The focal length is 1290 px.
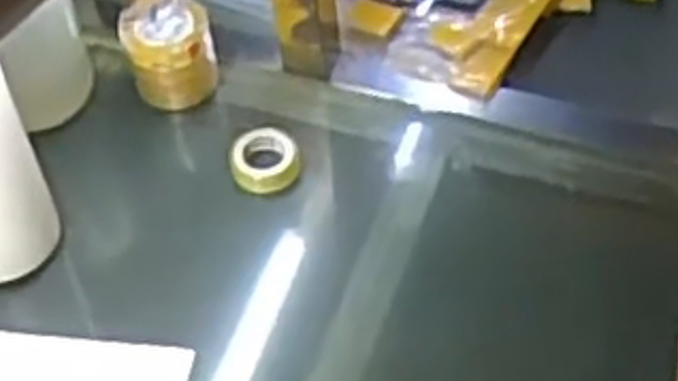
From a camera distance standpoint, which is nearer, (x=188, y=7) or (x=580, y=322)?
(x=580, y=322)

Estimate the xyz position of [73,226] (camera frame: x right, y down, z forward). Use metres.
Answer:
(-0.169, 0.023, 0.850)

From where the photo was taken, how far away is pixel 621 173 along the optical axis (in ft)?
2.539

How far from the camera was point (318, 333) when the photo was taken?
70.6cm

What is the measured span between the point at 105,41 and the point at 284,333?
263 mm

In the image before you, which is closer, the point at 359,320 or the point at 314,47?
the point at 359,320

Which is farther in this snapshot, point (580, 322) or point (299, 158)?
point (299, 158)

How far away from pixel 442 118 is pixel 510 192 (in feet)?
0.232

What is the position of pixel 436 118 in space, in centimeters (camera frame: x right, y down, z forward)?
(6.1, -4.5, 80.3)

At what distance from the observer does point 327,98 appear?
2.685 feet

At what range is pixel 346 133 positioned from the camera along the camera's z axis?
2.645 ft

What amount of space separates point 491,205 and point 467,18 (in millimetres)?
147

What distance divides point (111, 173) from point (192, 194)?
0.056m

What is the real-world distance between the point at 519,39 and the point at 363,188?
150 millimetres

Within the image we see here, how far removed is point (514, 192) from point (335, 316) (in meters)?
0.137

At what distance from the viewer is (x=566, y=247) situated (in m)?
0.744

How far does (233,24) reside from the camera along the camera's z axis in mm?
875

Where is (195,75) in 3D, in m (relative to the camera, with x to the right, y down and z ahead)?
(-0.087, -0.070, 0.796)

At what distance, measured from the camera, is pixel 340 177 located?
783 mm

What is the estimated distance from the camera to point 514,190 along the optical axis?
2.515 feet

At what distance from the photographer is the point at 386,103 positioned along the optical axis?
0.818 meters
